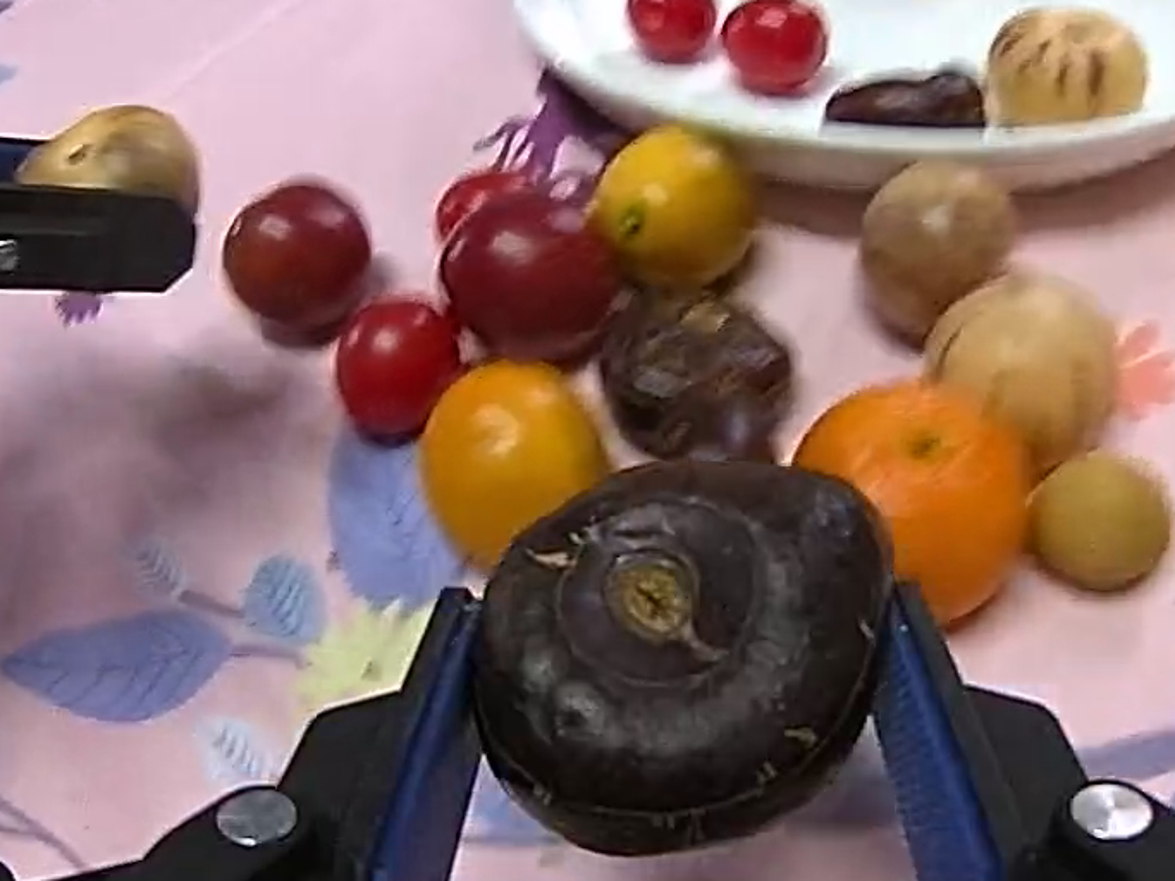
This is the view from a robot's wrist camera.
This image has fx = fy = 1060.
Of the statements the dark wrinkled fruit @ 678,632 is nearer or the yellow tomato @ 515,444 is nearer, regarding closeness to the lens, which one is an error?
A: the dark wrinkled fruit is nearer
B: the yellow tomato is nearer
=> B
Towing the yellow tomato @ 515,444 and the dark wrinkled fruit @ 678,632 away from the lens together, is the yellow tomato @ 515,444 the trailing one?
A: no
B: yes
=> A
